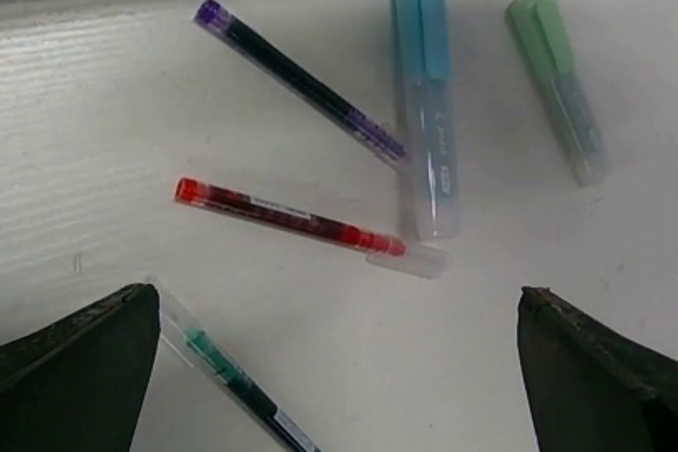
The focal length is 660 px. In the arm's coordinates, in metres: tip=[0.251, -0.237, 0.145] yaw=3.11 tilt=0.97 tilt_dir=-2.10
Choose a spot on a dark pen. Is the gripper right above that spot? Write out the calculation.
Dark pen: pixel (301, 83)
Going straight down, the gripper lands at: (153, 248)
Error right in the picture ≈ 0.061 m
Error up in the picture ≈ 0.068 m
Picture right, in the arm's axes = (cos(yaw), sin(yaw)) = (cos(3.11), sin(3.11)) = (-1.000, 0.032)
Picture up, in the arm's axes = (-sin(yaw), cos(yaw)) = (-0.032, -1.000)
Move = error right × picture right + error up × picture up = 0.061 × (-1.000, 0.032) + 0.068 × (-0.032, -1.000) = (-0.063, -0.066) m
Target = tip + move = (0.251, -0.237) + (-0.063, -0.066) = (0.188, -0.303) m
Distance to move = √((-0.063)² + (-0.066)²) = 0.091 m
Lined up (within 0.02 m)? 0.091 ≥ 0.02, so no
